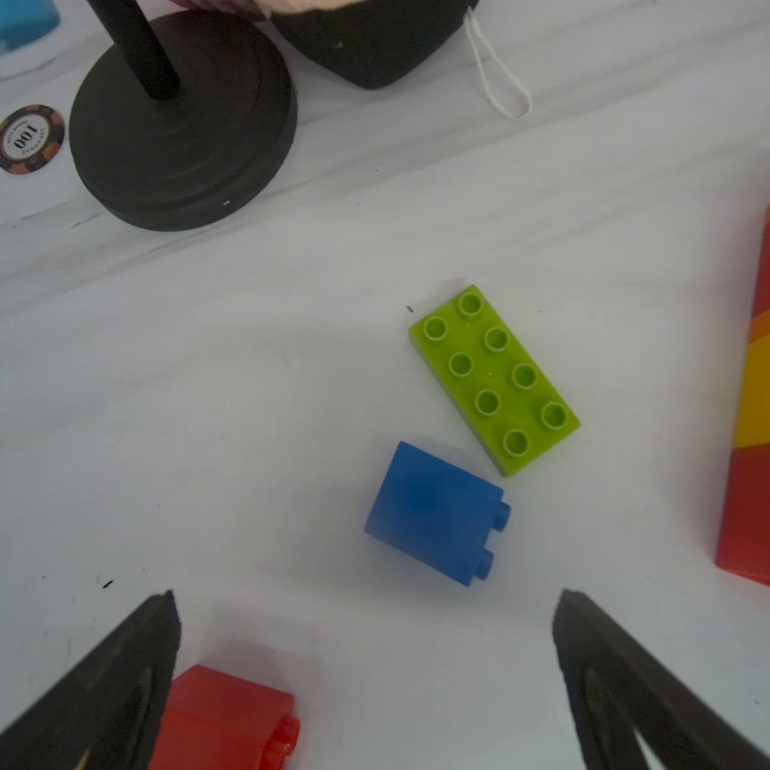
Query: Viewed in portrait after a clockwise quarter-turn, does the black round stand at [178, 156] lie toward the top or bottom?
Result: top
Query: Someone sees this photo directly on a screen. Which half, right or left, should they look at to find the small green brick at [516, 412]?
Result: right
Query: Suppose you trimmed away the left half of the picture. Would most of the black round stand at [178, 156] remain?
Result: no
